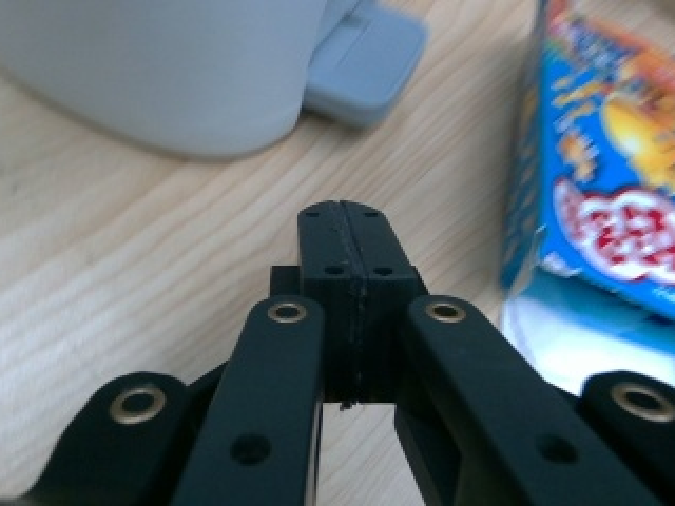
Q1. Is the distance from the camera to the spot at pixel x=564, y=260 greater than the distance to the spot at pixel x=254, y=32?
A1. yes

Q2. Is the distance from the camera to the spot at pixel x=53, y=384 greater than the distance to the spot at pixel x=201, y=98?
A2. no

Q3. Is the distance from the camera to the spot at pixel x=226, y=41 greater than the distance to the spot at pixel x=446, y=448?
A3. yes

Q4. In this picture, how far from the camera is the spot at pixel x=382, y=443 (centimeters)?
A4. 15.5

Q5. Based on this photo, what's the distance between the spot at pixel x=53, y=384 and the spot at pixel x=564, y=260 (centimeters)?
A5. 18.0

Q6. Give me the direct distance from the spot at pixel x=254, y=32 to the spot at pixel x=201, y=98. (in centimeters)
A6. 3.3

